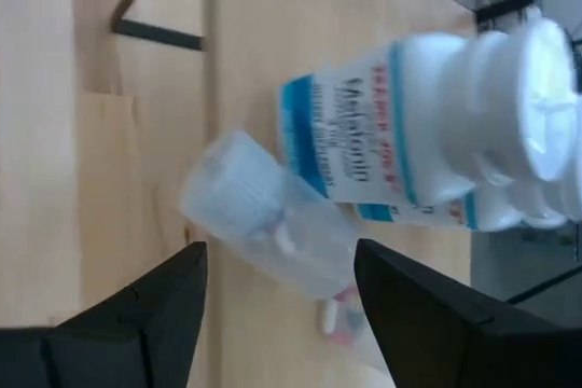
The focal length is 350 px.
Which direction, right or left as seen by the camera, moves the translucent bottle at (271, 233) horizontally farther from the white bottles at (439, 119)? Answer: Left
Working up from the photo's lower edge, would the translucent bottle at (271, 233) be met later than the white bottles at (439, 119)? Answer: No
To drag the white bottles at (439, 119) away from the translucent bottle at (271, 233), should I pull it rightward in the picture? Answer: Yes
